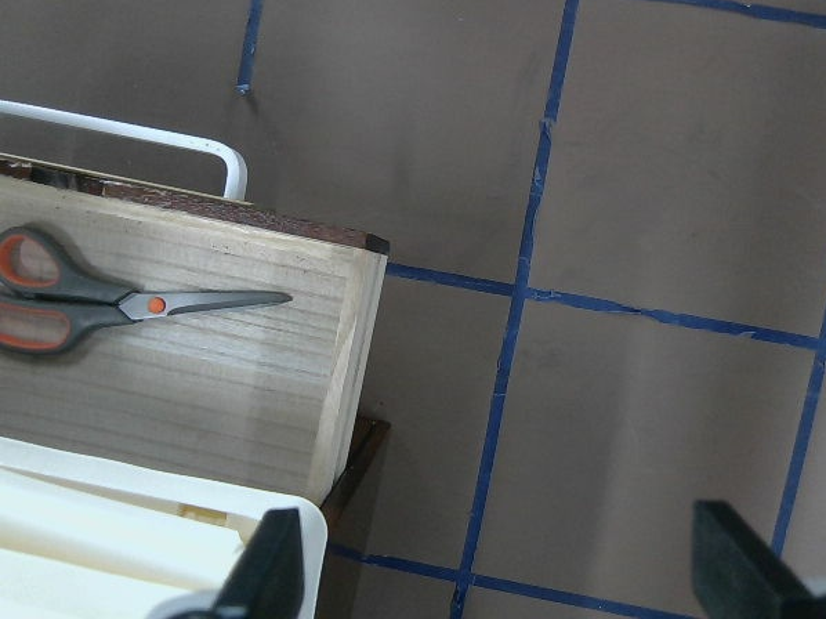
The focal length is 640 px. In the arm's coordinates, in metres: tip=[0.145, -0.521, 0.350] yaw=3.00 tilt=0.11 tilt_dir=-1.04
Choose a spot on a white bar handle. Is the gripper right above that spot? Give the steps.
White bar handle: at (238, 173)
Spot straight below the gripper: (492, 356)
Offset right in the image ≈ -0.141 m
Offset up in the image ≈ 0.123 m
Image right, in the arm's axes = (cos(yaw), sin(yaw)) = (cos(3.00), sin(3.00)) = (-0.990, 0.141)
Image up, in the arm's axes = (-sin(yaw), cos(yaw)) = (-0.141, -0.990)
Move = offset right × image right + offset up × image up = -0.141 × (-0.990, 0.141) + 0.123 × (-0.141, -0.990) = (0.122, -0.142) m
Target = tip + move = (0.145, -0.521) + (0.122, -0.142) = (0.267, -0.663) m
Length of the move = √(0.122² + (-0.142)²) = 0.187 m
Lined up (within 0.02 m)? 0.187 ≥ 0.02, so no
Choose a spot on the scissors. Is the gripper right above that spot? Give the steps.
Scissors: at (60, 304)
Spot straight below the gripper: (492, 356)
Offset right in the image ≈ -0.268 m
Offset up in the image ≈ 0.050 m
Image right, in the arm's axes = (cos(yaw), sin(yaw)) = (cos(3.00), sin(3.00)) = (-0.990, 0.141)
Image up, in the arm's axes = (-sin(yaw), cos(yaw)) = (-0.141, -0.990)
Move = offset right × image right + offset up × image up = -0.268 × (-0.990, 0.141) + 0.050 × (-0.141, -0.990) = (0.258, -0.087) m
Target = tip + move = (0.145, -0.521) + (0.258, -0.087) = (0.403, -0.608) m
Length of the move = √(0.258² + (-0.087)²) = 0.272 m
Lined up (within 0.02 m)? 0.272 ≥ 0.02, so no
